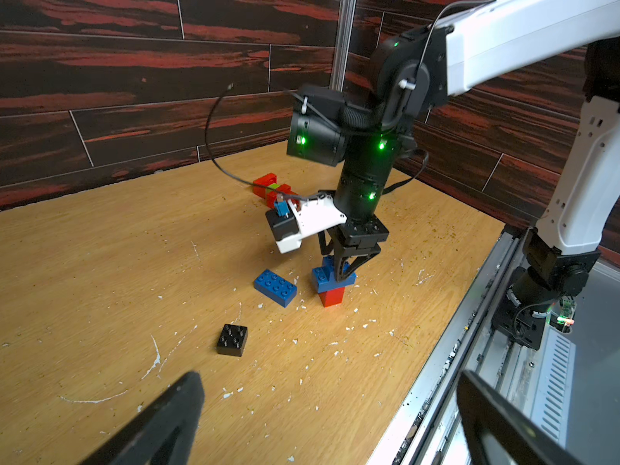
I need to line up with the loose blue eight-stud brick located at <275, 287>. How far sideways?
left: 7.4 cm

I need to know whether the black four-stud brick located at <232, 341> is less than 50 cm from the hand's fingertips. Return a boolean.
true

Does the red brick located at <331, 296> appear on the left or right relative to the tool tip?
right

How far is the loose blue eight-stud brick located at <275, 287> beyond where the jaws currently end, along the gripper axis?
27.1 cm

By how much should the gripper move forward to bring its tips level with the red brick located at <331, 296>?
26.4 cm

